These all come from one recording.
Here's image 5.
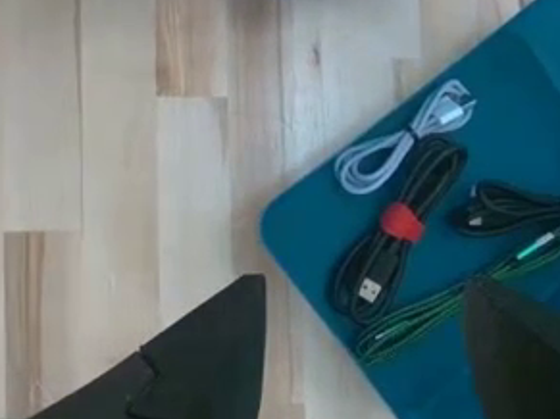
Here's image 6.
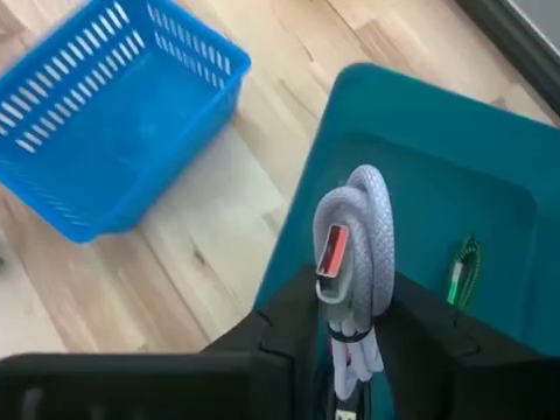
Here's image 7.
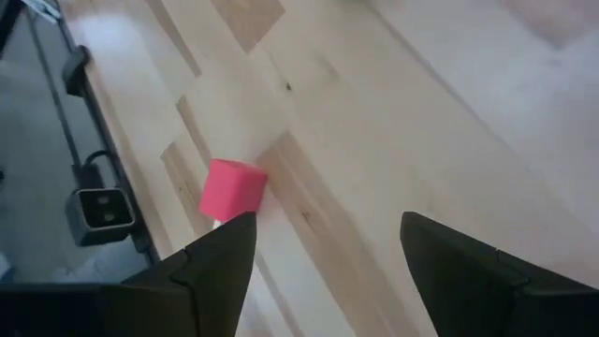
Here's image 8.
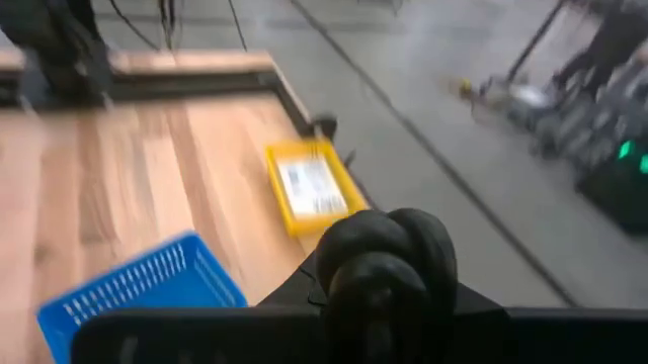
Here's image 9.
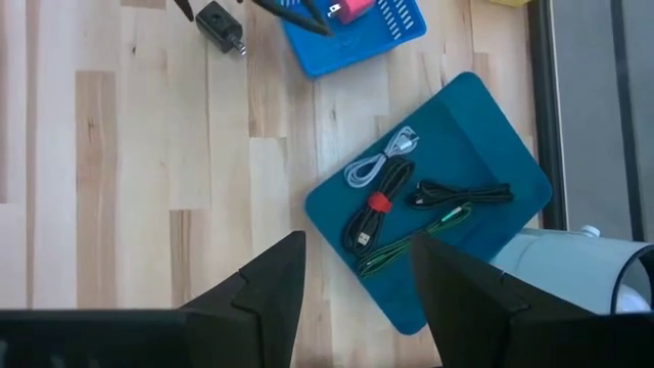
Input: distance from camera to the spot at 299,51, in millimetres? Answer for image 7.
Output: The distance between the lens and the spot at 299,51 is 222 millimetres.
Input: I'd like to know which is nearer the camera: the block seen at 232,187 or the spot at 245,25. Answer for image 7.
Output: Looking at the block seen at 232,187 and the spot at 245,25, what sits nearer the lens is the block seen at 232,187.
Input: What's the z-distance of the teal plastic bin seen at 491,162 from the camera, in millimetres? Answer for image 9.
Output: The teal plastic bin seen at 491,162 appears at a camera distance of 445 millimetres.
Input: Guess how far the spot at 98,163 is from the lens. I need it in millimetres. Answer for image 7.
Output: The distance from the camera to the spot at 98,163 is 324 millimetres.
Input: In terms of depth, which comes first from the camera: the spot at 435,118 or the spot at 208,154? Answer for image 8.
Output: Weighing the spot at 435,118 against the spot at 208,154 for camera distance, the nearer is the spot at 208,154.
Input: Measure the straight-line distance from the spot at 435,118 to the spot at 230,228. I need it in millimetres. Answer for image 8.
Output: From the spot at 435,118 to the spot at 230,228 it is 2419 millimetres.
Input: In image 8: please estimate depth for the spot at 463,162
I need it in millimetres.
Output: The camera's distance to the spot at 463,162 comes out to 2263 millimetres.
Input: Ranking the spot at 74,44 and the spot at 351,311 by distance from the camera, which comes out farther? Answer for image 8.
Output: Of the pair the spot at 74,44 and the spot at 351,311, the one farther out is the spot at 74,44.
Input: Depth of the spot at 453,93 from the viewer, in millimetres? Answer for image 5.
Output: Measured from the camera, the spot at 453,93 is 409 millimetres away.
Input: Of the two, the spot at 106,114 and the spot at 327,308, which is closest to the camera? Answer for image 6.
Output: Between the spot at 106,114 and the spot at 327,308, the one that comes first in depth is the spot at 327,308.
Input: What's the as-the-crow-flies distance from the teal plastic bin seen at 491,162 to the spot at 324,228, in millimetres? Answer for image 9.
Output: The straight-line distance between the teal plastic bin seen at 491,162 and the spot at 324,228 is 243 millimetres.
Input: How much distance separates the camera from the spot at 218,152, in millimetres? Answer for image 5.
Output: The depth at the spot at 218,152 is 392 millimetres.
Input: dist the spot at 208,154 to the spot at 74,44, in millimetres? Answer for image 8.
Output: The 3D distance between the spot at 208,154 and the spot at 74,44 comes to 253 millimetres.
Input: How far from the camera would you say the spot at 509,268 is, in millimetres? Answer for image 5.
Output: The range from the camera to the spot at 509,268 is 405 millimetres.
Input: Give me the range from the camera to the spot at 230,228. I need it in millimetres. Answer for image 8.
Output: The camera's distance to the spot at 230,228 comes out to 464 millimetres.
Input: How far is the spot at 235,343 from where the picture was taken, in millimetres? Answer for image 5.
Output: Looking through the camera, the spot at 235,343 is about 81 millimetres away.
